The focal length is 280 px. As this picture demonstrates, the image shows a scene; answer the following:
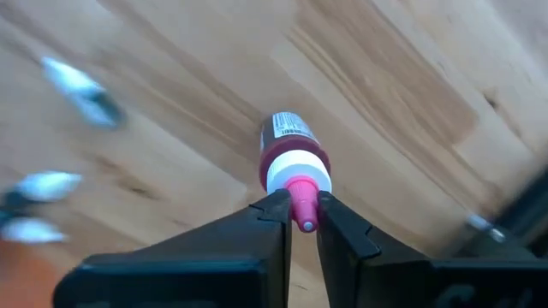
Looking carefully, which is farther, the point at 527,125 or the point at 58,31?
the point at 527,125

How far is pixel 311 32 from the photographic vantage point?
19.2 centimetres

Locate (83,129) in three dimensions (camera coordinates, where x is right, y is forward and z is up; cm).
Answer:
(-13.7, 19.2, 1.7)

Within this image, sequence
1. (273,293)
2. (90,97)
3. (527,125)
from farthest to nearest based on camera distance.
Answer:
(527,125)
(90,97)
(273,293)

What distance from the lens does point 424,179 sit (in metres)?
0.236

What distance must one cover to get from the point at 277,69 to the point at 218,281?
0.178 m

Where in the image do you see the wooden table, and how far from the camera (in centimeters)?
(386, 77), 20.7 centimeters

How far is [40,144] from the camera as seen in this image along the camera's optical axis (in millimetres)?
192

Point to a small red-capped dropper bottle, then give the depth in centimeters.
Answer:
[292,158], 11.5 centimeters

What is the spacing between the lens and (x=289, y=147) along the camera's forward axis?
0.123 meters

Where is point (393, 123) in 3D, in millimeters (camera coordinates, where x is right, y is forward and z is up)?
(90, 219, 24)

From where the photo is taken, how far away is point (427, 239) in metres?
0.255

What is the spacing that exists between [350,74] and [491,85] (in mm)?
117

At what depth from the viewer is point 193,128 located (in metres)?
0.201

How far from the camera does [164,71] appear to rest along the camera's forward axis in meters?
0.188

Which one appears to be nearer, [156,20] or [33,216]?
[156,20]

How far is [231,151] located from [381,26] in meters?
0.141

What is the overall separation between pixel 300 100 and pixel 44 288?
25.5 cm

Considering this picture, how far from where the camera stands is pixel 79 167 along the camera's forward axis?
0.199 metres
